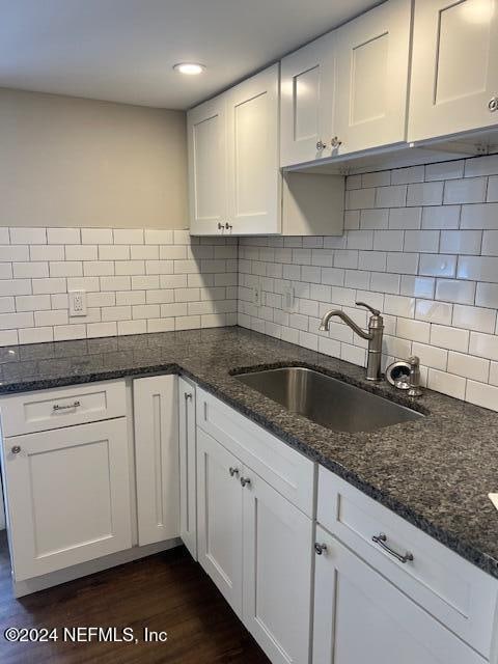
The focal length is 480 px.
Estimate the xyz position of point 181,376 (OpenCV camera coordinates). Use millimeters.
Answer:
(-286, 186, 2035)

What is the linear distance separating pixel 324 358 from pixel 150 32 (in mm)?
1373

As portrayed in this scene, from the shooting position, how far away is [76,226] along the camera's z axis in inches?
93.0

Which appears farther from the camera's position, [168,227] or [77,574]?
[168,227]

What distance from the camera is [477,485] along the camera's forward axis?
3.38ft

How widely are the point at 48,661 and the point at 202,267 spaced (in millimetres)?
1877

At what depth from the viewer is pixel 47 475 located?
1.88 m

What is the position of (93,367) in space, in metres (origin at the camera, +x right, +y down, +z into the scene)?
(-0.63, 0.14, 1.95)

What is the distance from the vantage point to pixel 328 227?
6.45ft

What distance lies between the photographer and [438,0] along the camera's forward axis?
1167 mm

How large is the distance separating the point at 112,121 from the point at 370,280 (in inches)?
59.4

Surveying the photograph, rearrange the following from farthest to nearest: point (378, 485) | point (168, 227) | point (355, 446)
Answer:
1. point (168, 227)
2. point (355, 446)
3. point (378, 485)

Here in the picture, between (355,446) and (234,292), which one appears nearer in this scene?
(355,446)

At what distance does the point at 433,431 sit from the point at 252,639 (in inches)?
42.2

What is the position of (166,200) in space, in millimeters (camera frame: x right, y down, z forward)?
(-439, -699, 2570)

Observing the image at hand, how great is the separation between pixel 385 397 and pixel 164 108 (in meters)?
1.84

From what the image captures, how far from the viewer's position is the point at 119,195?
2.45 metres

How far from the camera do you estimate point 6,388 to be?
1731 millimetres

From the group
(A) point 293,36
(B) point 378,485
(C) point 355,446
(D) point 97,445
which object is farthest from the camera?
(D) point 97,445

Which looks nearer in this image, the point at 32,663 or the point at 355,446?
the point at 355,446

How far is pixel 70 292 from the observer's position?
2.38 meters

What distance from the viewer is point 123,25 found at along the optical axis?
5.02 feet

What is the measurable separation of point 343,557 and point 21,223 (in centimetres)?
199
